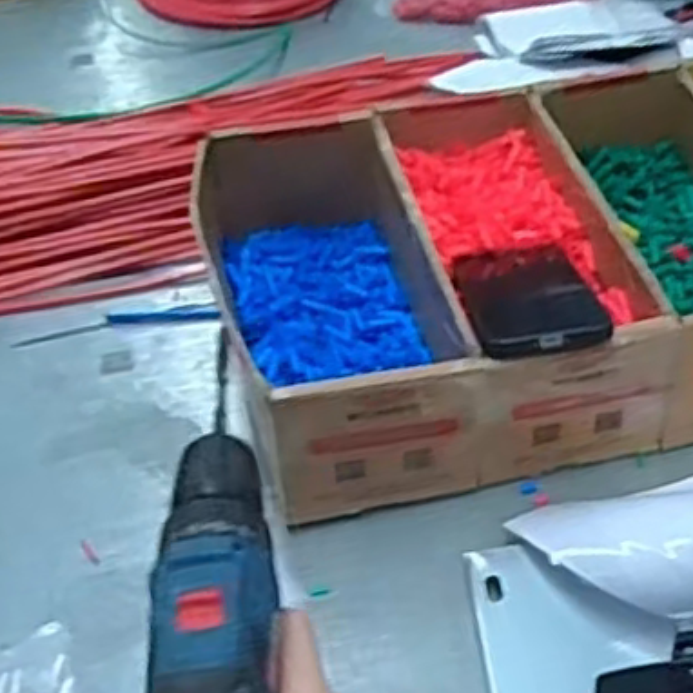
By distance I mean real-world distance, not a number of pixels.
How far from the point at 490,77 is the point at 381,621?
0.608 m

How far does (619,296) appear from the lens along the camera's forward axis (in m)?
0.727

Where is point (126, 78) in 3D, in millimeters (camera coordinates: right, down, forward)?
(-226, -274, 1202)

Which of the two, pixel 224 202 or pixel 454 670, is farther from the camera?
pixel 224 202

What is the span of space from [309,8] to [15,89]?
1.135 feet

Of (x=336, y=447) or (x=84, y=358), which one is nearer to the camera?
(x=336, y=447)

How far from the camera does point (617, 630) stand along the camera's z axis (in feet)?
1.986

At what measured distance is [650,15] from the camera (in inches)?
47.39

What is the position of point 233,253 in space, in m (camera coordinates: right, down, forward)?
(-0.086, -0.070, 0.869)

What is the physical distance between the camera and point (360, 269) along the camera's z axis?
2.831 feet

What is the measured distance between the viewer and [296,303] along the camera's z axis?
82.8 centimetres

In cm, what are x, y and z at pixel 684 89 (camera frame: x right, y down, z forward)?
(27.2, -20.4, 88.6)

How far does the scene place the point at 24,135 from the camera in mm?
1036

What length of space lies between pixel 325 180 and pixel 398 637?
38.9cm

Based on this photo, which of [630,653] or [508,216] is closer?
[630,653]

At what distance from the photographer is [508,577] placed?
636mm

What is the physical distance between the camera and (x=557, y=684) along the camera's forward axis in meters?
0.585

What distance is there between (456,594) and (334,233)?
34.6 centimetres

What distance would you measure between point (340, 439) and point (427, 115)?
34.4 cm

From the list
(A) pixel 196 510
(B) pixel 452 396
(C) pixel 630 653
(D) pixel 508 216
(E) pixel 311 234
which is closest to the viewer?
(A) pixel 196 510

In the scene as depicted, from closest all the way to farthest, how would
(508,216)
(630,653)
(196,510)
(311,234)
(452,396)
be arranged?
1. (196,510)
2. (630,653)
3. (452,396)
4. (508,216)
5. (311,234)

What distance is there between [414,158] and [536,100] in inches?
4.08

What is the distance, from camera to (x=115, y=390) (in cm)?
83.2
